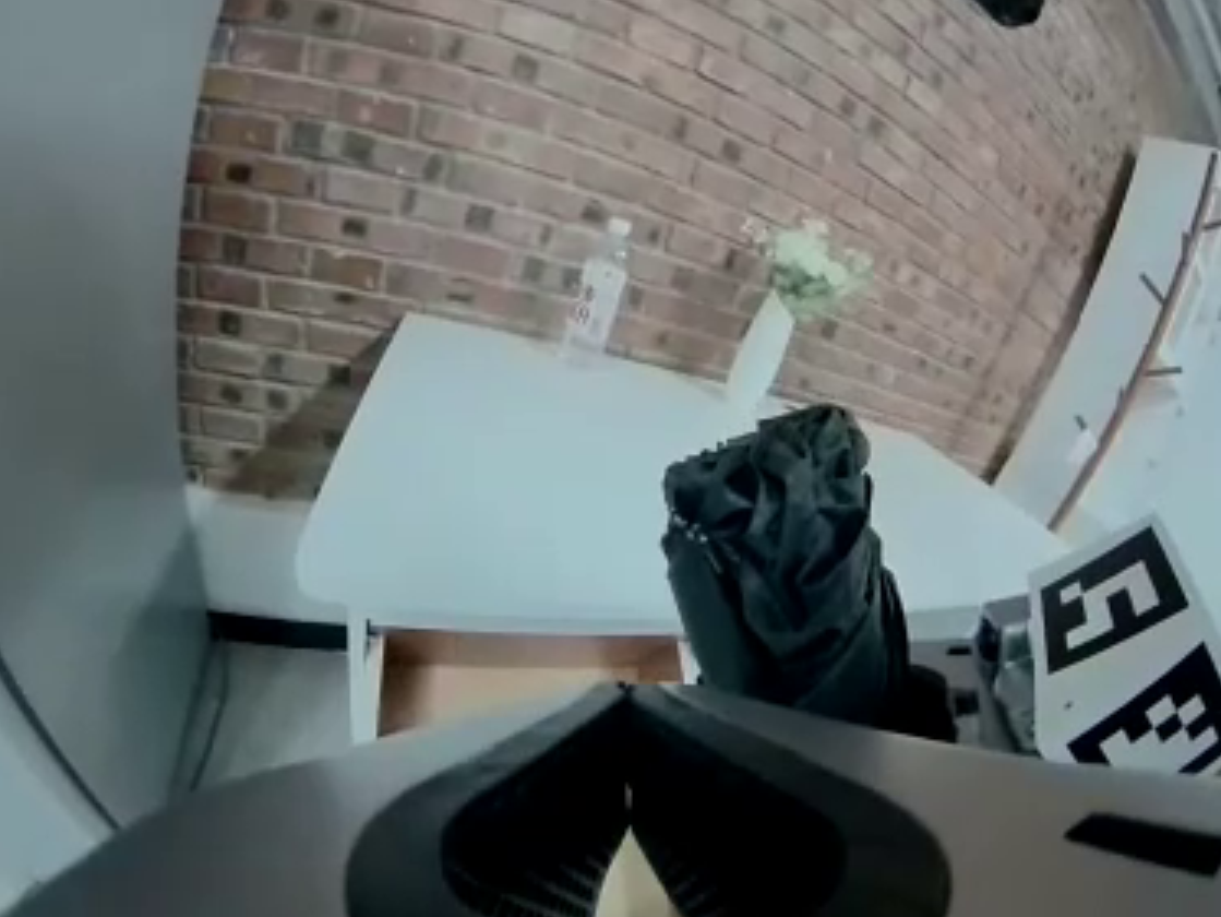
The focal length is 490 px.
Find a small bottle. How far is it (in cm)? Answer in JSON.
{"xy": [594, 312], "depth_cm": 69.5}
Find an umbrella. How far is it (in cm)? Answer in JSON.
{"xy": [790, 607], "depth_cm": 15.1}
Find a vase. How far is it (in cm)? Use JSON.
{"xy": [761, 352], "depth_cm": 78.8}
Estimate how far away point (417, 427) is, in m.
0.426
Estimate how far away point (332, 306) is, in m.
0.694
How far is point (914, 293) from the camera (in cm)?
101.5
